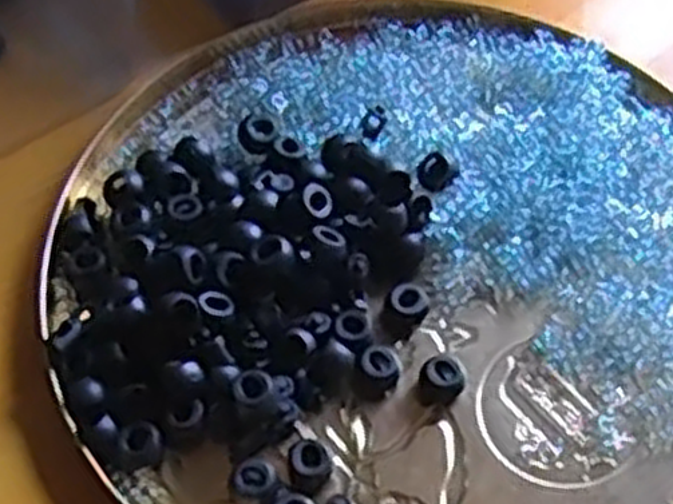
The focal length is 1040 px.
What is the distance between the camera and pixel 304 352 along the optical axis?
394 millimetres

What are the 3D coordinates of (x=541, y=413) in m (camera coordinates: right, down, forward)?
(0.079, 0.063, 0.394)

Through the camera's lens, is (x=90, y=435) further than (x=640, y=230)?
No

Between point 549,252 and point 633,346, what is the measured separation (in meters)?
0.053

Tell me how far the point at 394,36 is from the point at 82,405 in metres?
0.232

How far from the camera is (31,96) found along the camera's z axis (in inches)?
18.86

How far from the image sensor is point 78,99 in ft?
1.564

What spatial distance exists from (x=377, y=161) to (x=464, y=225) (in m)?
0.045

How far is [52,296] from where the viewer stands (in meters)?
0.412

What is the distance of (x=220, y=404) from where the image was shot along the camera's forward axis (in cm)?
38.2

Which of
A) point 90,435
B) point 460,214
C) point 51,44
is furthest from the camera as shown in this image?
point 51,44

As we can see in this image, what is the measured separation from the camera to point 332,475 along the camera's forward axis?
0.379 metres

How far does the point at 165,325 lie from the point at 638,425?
0.184m

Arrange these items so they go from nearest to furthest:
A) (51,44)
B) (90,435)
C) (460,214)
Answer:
(90,435) < (460,214) < (51,44)

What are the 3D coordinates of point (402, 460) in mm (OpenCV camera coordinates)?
(25, 78, 384)

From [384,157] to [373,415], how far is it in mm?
115

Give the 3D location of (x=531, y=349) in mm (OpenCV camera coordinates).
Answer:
(78, 39, 409)

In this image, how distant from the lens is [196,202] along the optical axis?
42.9cm

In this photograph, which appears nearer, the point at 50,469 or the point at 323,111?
the point at 50,469

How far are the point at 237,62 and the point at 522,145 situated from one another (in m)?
0.142

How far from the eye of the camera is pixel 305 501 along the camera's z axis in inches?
14.33

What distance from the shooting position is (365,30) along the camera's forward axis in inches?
19.98

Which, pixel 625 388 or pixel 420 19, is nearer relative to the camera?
pixel 625 388
